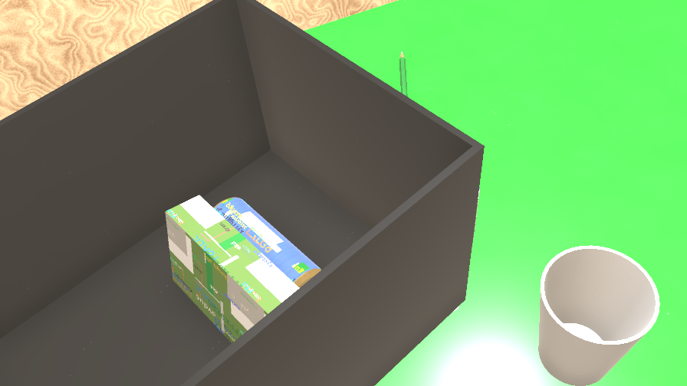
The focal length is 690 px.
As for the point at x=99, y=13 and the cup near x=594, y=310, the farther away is the point at x=99, y=13.
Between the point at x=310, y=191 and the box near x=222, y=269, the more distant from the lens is the point at x=310, y=191.
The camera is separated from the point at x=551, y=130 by 0.801 metres.
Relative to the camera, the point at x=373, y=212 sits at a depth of 0.696 metres.
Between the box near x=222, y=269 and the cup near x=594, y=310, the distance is 0.333 metres.
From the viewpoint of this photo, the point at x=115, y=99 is 0.615 metres away.
